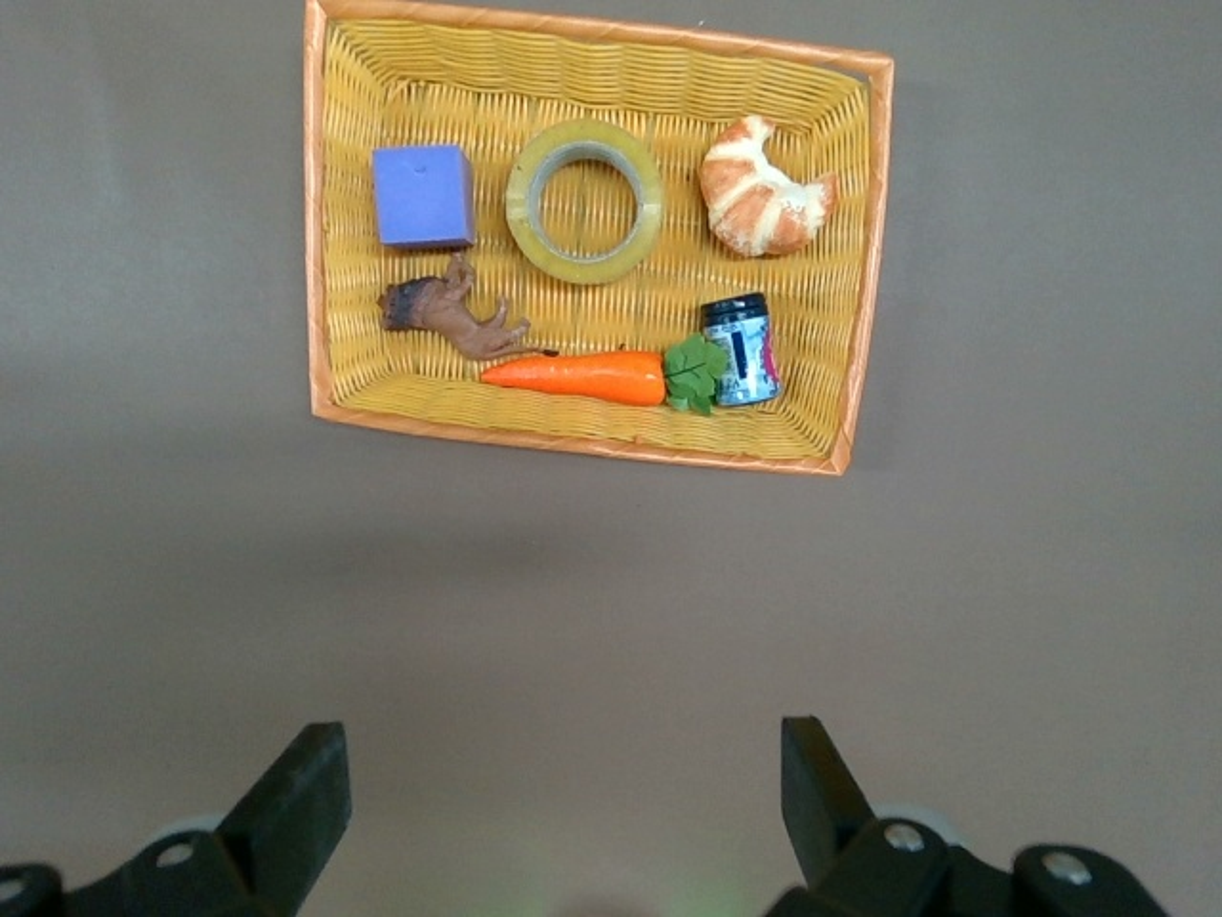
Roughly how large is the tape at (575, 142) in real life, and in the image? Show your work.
Physical span: about 11.2 cm
Edge pixels: (585, 119), (585, 283)
Span in pixels = 283 - 119 = 164 px
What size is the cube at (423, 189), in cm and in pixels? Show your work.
Physical span: about 6.7 cm
Edge pixels: (420, 145), (427, 246)
Span in pixels = sqrt((427 - 420)^2 + (246 - 145)^2) = 101 px
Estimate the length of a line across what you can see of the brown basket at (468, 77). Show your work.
Physical span: about 39.5 cm
Edge pixels: (307, 208), (879, 265)
Span in pixels = sqrt((879 - 307)^2 + (265 - 208)^2) = 575 px
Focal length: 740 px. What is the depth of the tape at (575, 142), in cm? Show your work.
Distance = focal length * physical span / span in pixels = 740 * 11.2 / 164 = 50.5 cm
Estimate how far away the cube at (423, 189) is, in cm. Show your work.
Distance = focal length * physical span / span in pixels = 740 * 6.7 / 101 = 49.1 cm
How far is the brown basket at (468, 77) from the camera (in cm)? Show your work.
Distance = focal length * physical span / span in pixels = 740 * 39.5 / 575 = 50.8 cm
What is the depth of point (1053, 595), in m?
0.618
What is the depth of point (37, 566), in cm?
61.8
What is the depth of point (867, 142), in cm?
50.5
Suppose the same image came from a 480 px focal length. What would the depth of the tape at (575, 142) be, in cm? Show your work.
Distance = focal length * physical span / span in pixels = 480 * 11.2 / 164 = 32.8 cm
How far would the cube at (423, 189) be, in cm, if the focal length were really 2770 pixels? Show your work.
Distance = focal length * physical span / span in pixels = 2770 * 6.7 / 101 = 183.8 cm
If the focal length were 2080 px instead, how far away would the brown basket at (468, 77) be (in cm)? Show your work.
Distance = focal length * physical span / span in pixels = 2080 * 39.5 / 575 = 142.9 cm
